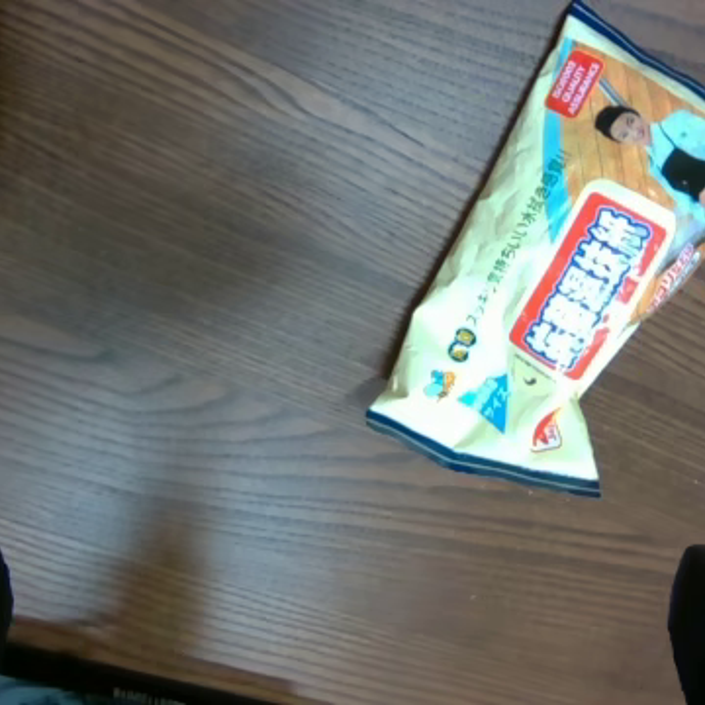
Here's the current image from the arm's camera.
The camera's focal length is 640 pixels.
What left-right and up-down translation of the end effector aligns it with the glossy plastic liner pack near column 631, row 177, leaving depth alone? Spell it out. right: one hundred forty-three millimetres, up: fifteen millimetres
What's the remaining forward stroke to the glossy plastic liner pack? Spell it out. two hundred thirty-eight millimetres
